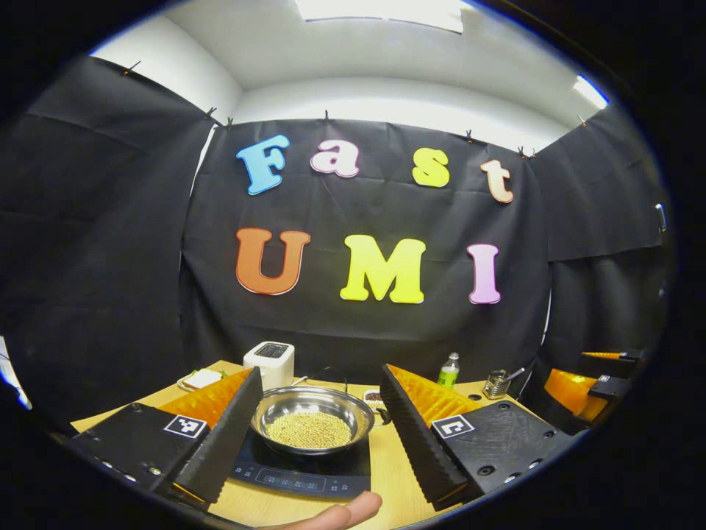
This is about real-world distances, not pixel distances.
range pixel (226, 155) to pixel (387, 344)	123 centimeters
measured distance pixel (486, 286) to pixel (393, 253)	42 centimeters
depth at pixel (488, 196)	92 centimeters
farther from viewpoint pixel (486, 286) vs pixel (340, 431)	Pixel (486, 286)
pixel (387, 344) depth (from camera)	84 centimeters
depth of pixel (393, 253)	91 centimeters
